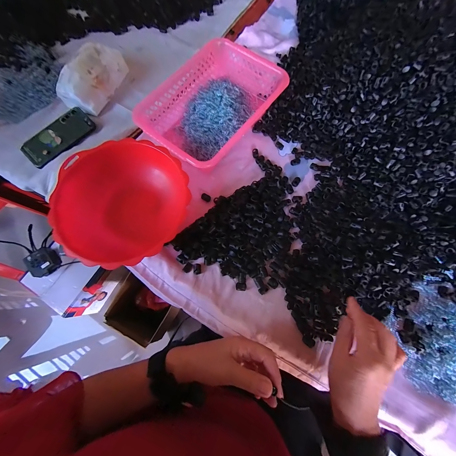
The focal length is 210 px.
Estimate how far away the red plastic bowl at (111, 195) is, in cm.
43.0
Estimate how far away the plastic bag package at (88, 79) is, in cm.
50.2
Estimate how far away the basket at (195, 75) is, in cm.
47.3
